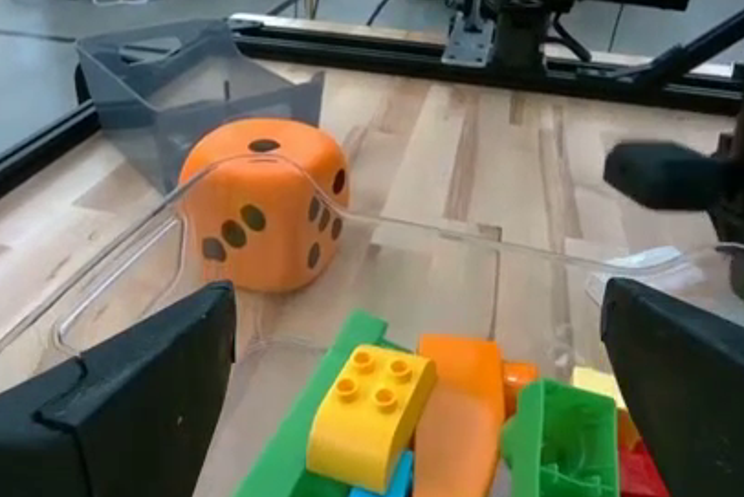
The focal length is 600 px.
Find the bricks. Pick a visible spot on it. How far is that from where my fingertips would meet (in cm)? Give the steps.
Where the fingertips would meet: at (425, 305), depth ≈ 11.0 cm
Bricks: at (438, 424), depth ≈ 23.9 cm
Forward = object depth − fingertip depth = 23.9 − 11.0 = 12.9 cm
Right of the fingertips ≈ 1.8 cm
Down from the fingertips ≈ 7.1 cm
Distance = √(forward² + right² + down²) = √(12.9² + 1.8² + 7.1²) = 14.8 cm
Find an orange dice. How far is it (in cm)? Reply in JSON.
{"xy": [264, 206], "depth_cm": 31.8}
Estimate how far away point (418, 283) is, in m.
0.371
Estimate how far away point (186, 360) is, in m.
0.084
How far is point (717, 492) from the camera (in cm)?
7.8
